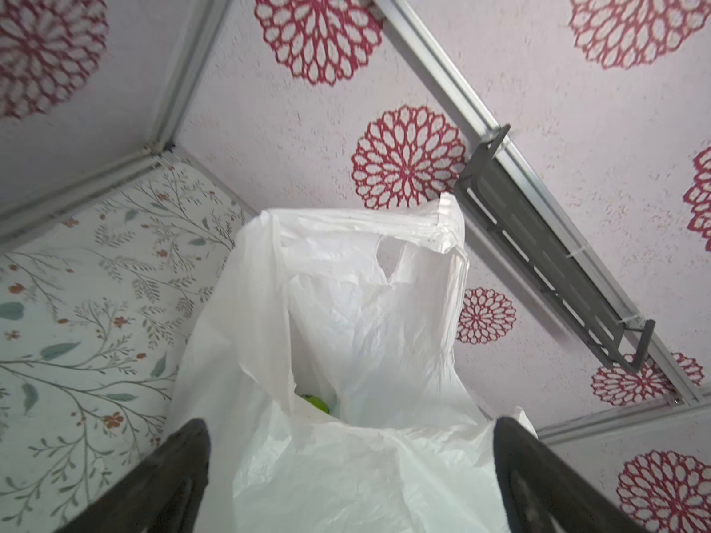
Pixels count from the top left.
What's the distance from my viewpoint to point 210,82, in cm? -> 51.8 cm from the camera.
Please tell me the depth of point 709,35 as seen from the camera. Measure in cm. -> I'd say 37.5 cm.
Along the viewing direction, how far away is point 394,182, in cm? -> It's about 56.3 cm away.
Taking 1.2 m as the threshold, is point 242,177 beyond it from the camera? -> no
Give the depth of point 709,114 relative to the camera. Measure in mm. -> The depth is 415 mm.
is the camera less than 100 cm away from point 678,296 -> yes
